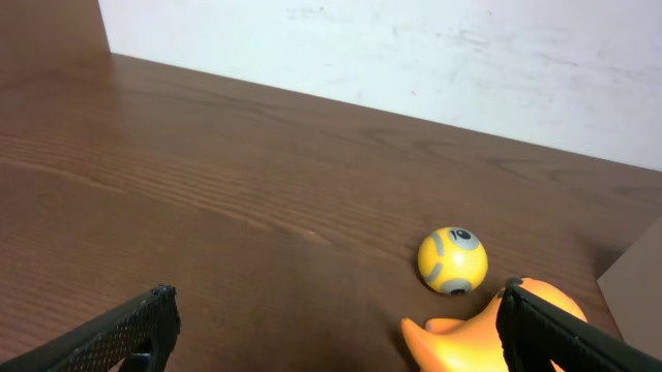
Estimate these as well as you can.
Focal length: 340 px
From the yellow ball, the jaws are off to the left as seen in the photo.
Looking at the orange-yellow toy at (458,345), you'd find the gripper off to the left in this shot.
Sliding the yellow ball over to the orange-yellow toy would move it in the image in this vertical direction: down.
